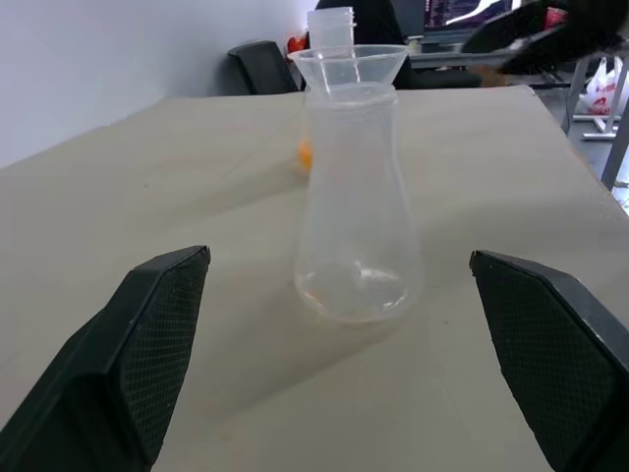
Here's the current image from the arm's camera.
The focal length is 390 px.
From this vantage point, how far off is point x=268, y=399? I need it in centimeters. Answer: 20 centimeters
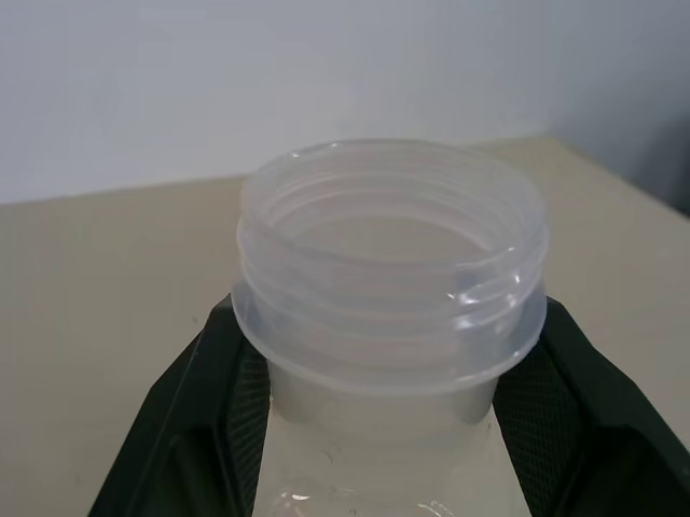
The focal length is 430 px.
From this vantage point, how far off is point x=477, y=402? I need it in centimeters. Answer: 7 centimeters
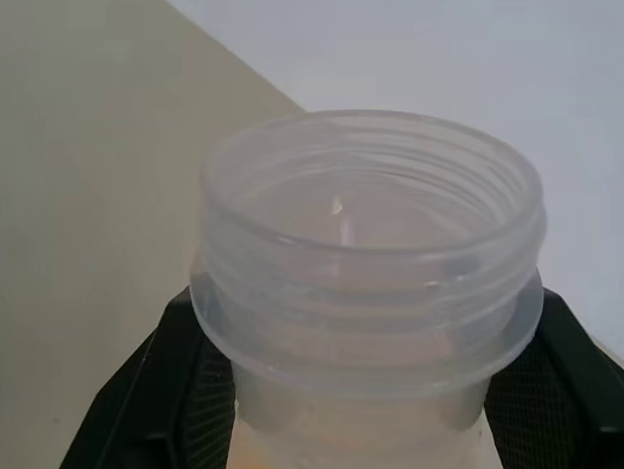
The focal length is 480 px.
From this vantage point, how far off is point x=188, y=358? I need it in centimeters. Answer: 6 centimeters
